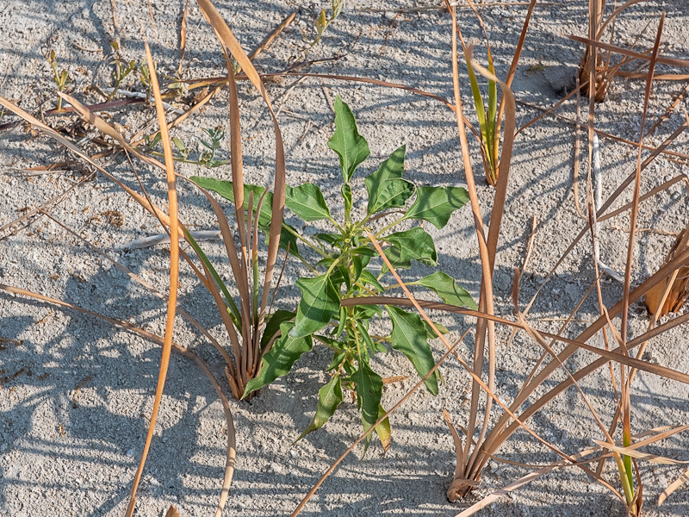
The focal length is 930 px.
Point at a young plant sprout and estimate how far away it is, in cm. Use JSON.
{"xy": [355, 277], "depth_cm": 87.3}
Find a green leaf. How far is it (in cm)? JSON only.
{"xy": [368, 395], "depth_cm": 86.4}
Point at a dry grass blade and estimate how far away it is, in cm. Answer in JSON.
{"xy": [477, 376], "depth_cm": 75.6}
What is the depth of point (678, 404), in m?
0.970
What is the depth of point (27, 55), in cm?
114.3
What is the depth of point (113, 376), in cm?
94.8
